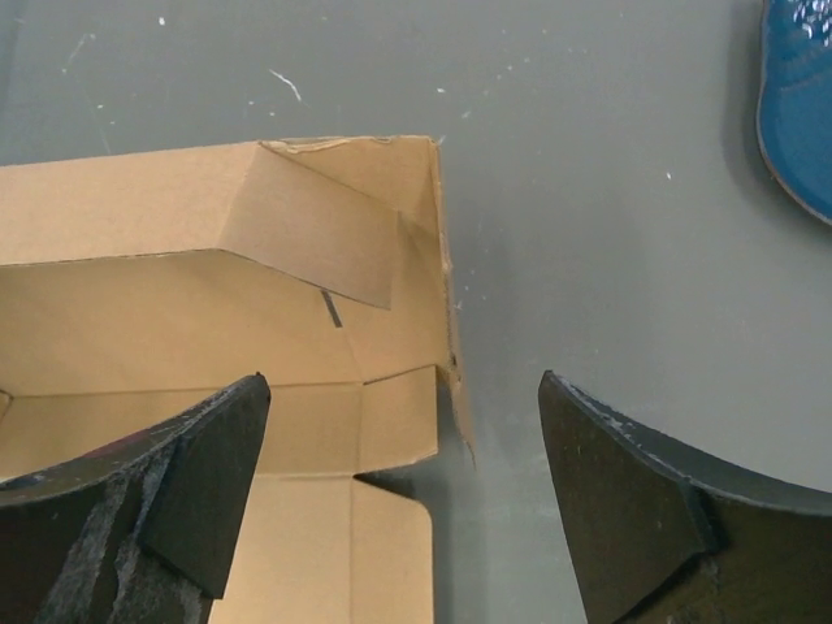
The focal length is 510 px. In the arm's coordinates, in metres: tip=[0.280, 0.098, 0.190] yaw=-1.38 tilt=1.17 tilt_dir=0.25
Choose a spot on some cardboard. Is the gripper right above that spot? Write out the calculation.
Cardboard: at (165, 276)
Where the gripper would land: (447, 430)
Offset right in the image ≈ -0.135 m
Offset up in the image ≈ 0.070 m
Image right, in the arm's axes = (cos(yaw), sin(yaw)) = (cos(-1.38), sin(-1.38)) = (0.190, -0.982)
Image up, in the arm's axes = (-sin(yaw), cos(yaw)) = (0.982, 0.190)
Move = offset right × image right + offset up × image up = -0.135 × (0.190, -0.982) + 0.070 × (0.982, 0.190) = (0.043, 0.146) m
Target = tip + move = (0.280, 0.098) + (0.043, 0.146) = (0.323, 0.244) m
Length of the move = √(0.043² + 0.146²) = 0.152 m
Lined up (within 0.02 m)? 0.152 ≥ 0.02, so no
